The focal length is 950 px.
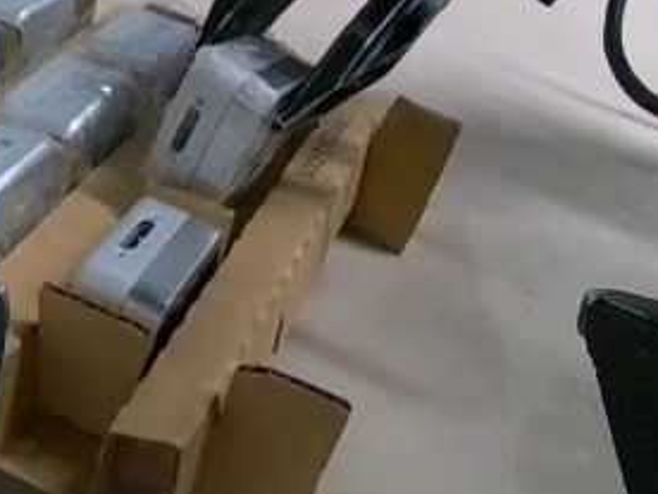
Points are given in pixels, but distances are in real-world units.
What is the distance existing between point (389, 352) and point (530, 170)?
0.145 meters

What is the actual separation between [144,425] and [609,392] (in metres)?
0.097

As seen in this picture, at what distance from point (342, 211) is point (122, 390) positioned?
0.360 feet

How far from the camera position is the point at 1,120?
219mm

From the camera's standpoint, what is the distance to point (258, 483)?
19.5 cm

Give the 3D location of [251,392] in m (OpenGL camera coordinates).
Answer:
(-0.015, -0.028, -0.184)

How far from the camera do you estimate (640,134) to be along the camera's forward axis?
17.61 inches

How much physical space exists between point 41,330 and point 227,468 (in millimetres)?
48

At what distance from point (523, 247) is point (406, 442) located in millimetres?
119

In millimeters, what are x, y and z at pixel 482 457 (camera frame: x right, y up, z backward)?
(38, -53, -246)

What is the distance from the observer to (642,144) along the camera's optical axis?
44.1 cm

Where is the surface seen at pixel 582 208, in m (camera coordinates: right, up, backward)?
(0.095, 0.014, -0.376)

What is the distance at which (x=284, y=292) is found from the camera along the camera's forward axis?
0.227 m

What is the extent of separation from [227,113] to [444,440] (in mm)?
100

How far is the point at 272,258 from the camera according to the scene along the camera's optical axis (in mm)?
227

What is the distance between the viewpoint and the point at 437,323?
28.7cm

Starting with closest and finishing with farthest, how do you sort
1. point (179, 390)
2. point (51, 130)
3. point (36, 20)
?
point (179, 390) < point (51, 130) < point (36, 20)

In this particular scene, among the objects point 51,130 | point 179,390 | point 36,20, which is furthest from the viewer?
point 36,20

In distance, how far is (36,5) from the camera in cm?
28.6

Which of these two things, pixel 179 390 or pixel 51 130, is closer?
pixel 179 390

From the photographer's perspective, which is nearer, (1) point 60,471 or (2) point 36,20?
(1) point 60,471

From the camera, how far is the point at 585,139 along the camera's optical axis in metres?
0.428
